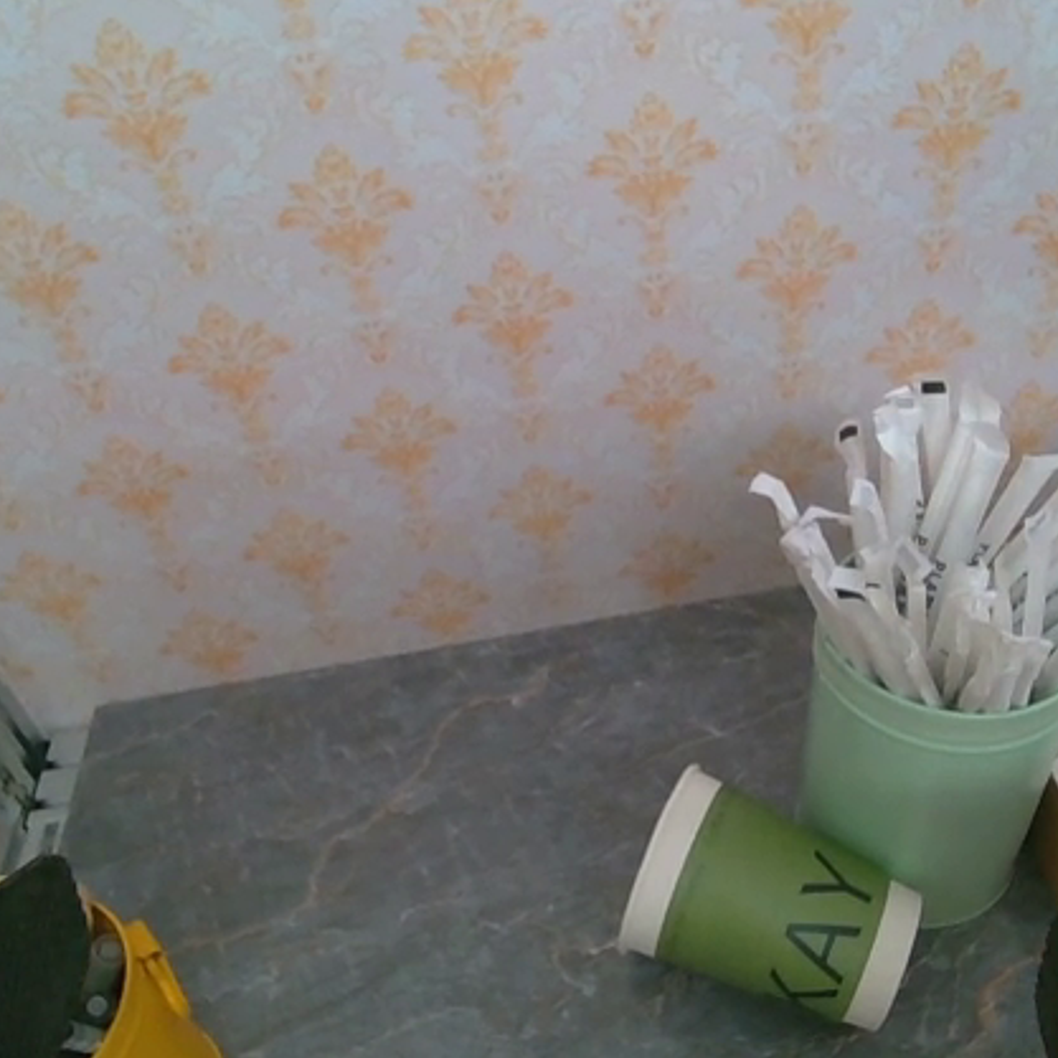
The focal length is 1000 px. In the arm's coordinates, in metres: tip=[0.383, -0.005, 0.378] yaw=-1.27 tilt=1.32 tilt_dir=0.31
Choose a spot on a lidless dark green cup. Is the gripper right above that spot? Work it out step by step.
Lidless dark green cup: pixel (770, 907)
Going straight down, the gripper lands: below the picture
Offset right in the picture: about 0.065 m
Offset up in the picture: about 0.169 m
Picture right, in the arm's axes = (cos(yaw), sin(yaw)) = (cos(-1.27), sin(-1.27)) = (0.296, -0.955)
Picture up, in the arm's axes = (-sin(yaw), cos(yaw)) = (0.955, 0.296)
Move = offset right * picture right + offset up * picture up = 0.065 * (0.296, -0.955) + 0.169 * (0.955, 0.296) = (0.181, -0.012) m
New position = tip + move = (0.383, -0.005) + (0.181, -0.012) = (0.564, -0.017) m
Length of the move = sqrt(0.181^2 + (-0.012)^2) = 0.181 m
Lined up (within 0.02 m)? 0.181 >= 0.02, so no
